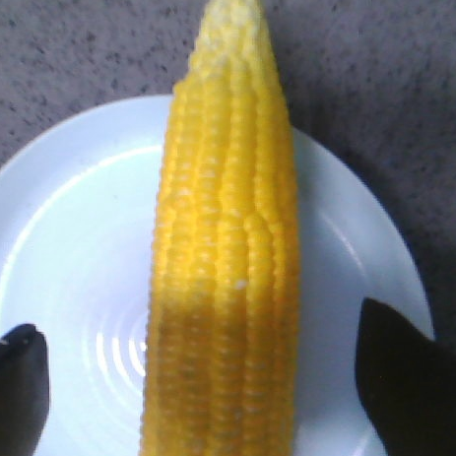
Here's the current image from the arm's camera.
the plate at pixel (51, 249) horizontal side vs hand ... left
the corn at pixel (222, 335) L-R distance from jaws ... right 0.4 cm
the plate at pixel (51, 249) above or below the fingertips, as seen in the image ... above
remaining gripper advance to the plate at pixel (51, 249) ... 8.7 cm
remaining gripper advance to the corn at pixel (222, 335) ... 0.9 cm
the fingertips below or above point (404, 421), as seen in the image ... above
